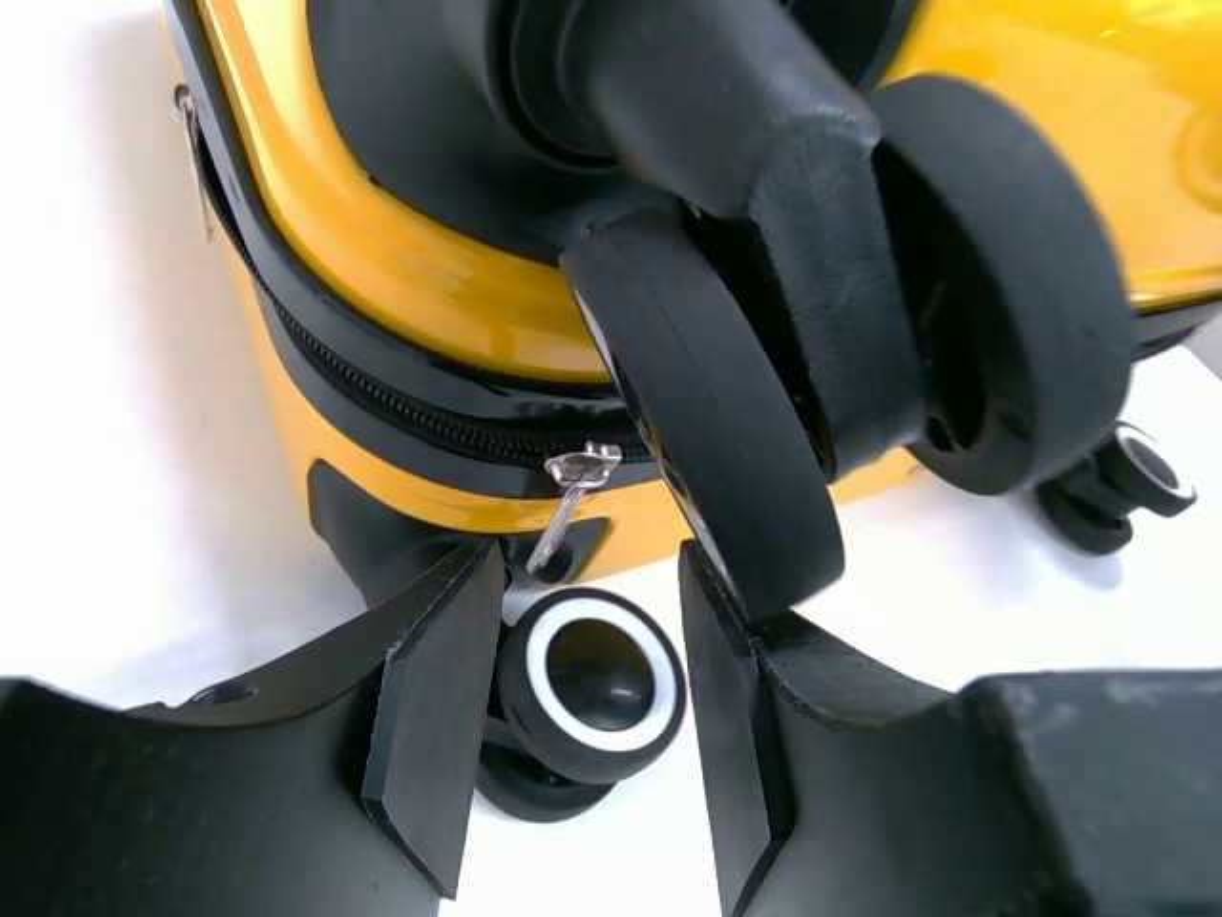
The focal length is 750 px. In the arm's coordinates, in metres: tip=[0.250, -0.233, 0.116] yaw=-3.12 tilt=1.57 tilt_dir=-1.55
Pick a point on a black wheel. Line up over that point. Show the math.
Black wheel: at (1003, 249)
Going straight down, the gripper lands at: (587, 550)
Error right in the picture ≈ 0.023 m
Error up in the picture ≈ -0.009 m (measured in the arm's xy plane; from this camera angle, the point appears above the landing spot)
Picture right, in the arm's axes = (cos(yaw), sin(yaw)) = (cos(-3.12), sin(-3.12)) = (-1.000, -0.022)
Picture up, in the arm's axes = (-sin(yaw), cos(yaw)) = (0.022, -1.000)
Move = error right × picture right + error up × picture up = 0.023 × (-1.000, -0.022) + (-0.009) × (0.022, -1.000) = (-0.023, 0.008) m
Goal = tip + move = (0.250, -0.233) + (-0.023, 0.008) = (0.227, -0.225) m
Length of the move = √((-0.023)² + 0.008²) = 0.024 m
Lined up already (within 0.02 m)? 0.024 ≥ 0.02, so no
